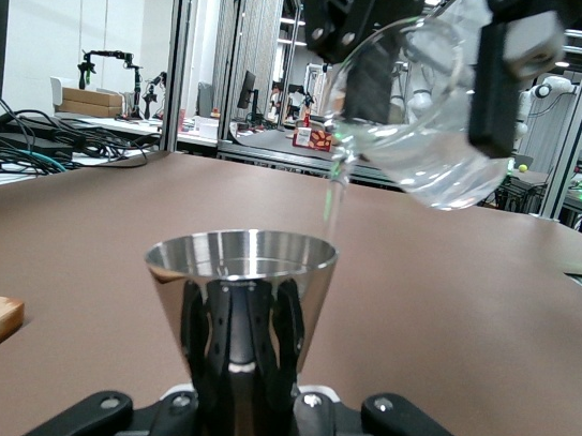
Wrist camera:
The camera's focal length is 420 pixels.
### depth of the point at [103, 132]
1180 millimetres

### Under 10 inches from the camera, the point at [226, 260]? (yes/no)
yes

